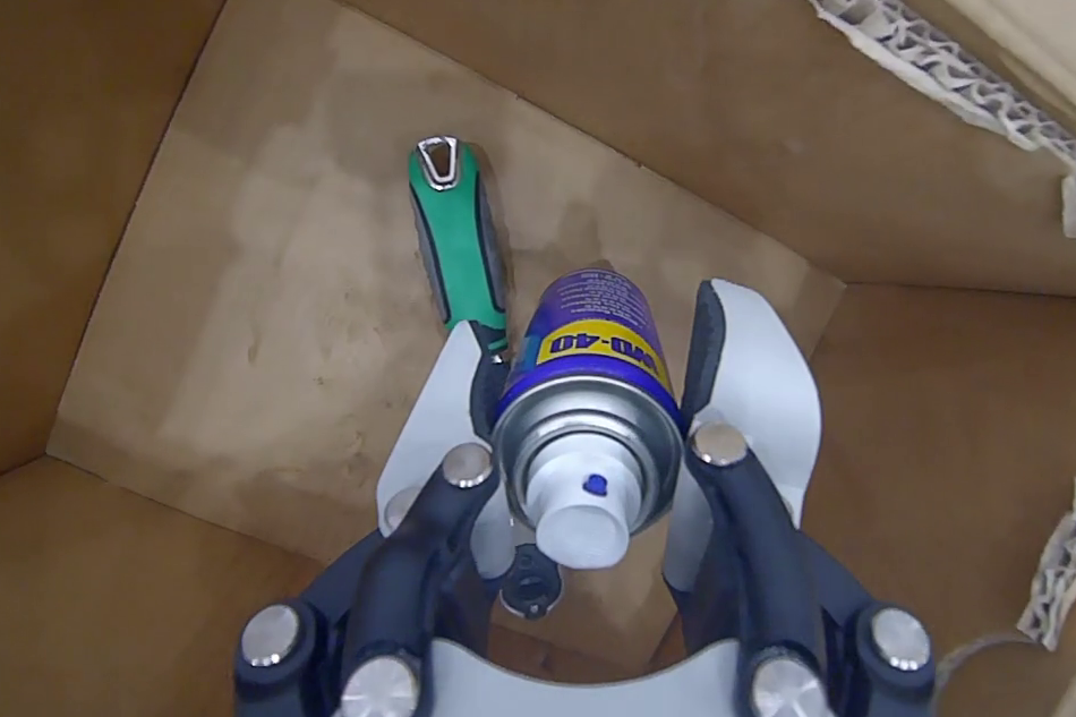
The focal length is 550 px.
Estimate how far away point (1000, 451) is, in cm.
15.6
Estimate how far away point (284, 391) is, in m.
0.230
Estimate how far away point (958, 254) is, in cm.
16.7
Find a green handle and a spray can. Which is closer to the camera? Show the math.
Green handle: pixel (452, 220), depth ≈ 21.3 cm
Spray can: pixel (588, 427), depth ≈ 9.0 cm
Comparison: 9.0 < 21.3
Answer: spray can
